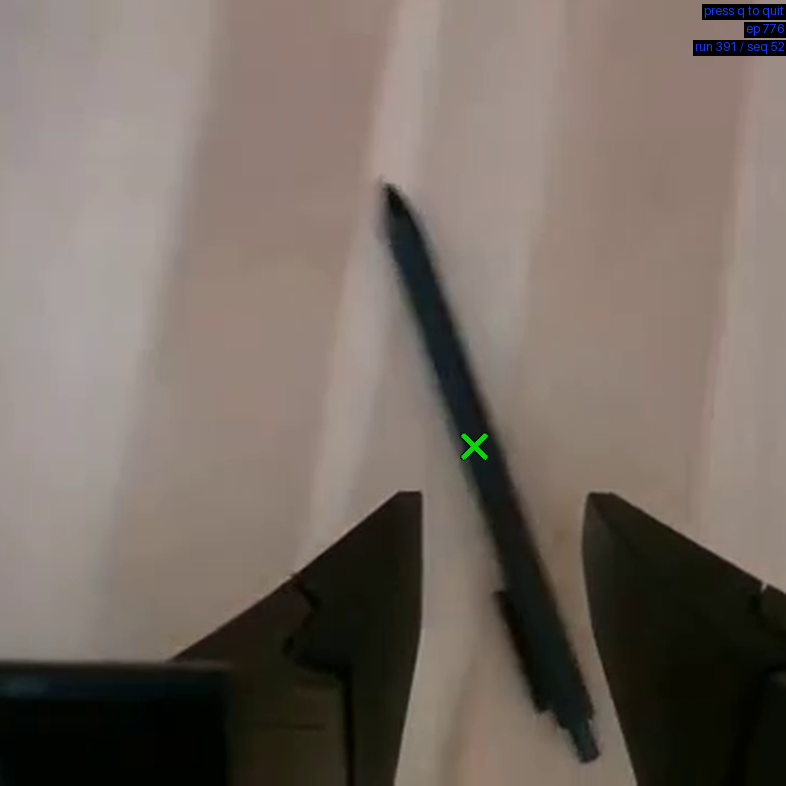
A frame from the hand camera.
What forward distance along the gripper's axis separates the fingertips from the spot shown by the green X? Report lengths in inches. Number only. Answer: 2.5
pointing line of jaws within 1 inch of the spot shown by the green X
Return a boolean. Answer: true
